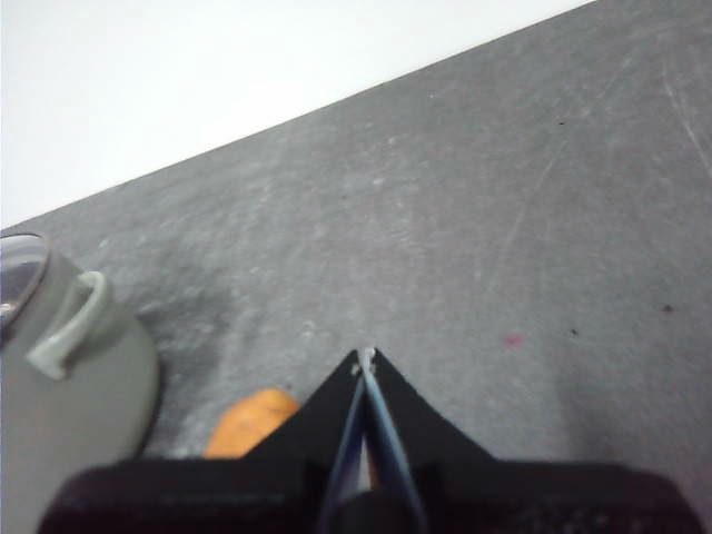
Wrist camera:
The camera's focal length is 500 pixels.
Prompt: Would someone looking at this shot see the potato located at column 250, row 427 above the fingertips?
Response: No.

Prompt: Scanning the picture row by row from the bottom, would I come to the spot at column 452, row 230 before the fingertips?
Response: No.

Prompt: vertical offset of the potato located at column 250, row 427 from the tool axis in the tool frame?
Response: Shift 10.6 centimeters down.

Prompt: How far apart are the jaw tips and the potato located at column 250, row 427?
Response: That's about 16.1 centimeters.

